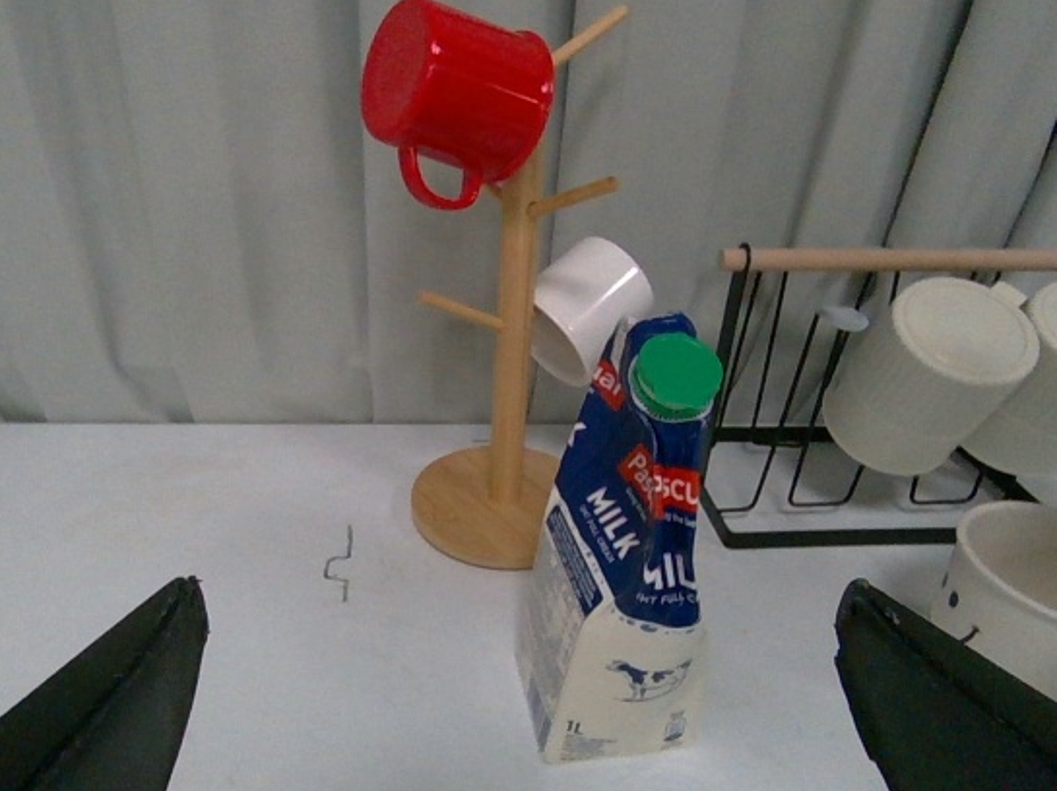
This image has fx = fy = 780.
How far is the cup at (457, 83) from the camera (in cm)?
34.5
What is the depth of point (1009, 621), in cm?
34.5
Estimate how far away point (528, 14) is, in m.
0.445
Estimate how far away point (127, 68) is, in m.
0.444
